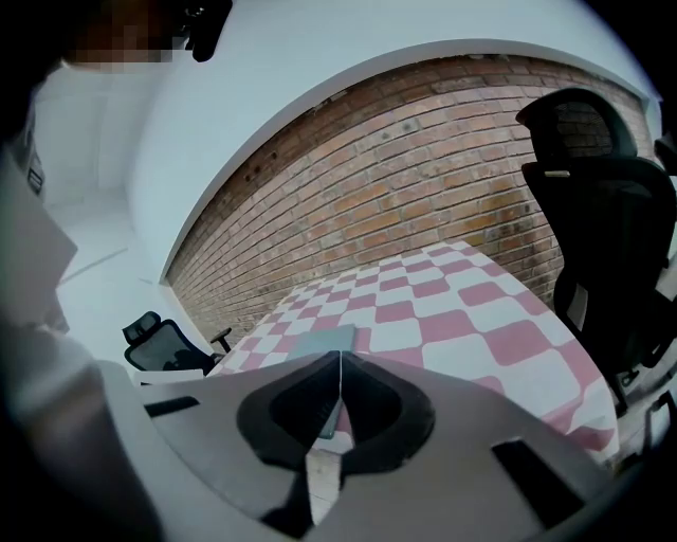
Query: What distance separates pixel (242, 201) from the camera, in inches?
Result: 29 inches.
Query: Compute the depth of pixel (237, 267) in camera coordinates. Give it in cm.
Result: 95 centimeters.
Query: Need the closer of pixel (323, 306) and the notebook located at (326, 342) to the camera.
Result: The notebook located at (326, 342).
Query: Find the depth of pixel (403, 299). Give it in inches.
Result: 14 inches.
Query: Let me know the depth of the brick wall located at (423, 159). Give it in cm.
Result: 46 centimeters.
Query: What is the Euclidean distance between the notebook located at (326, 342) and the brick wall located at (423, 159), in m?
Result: 0.65 meters.
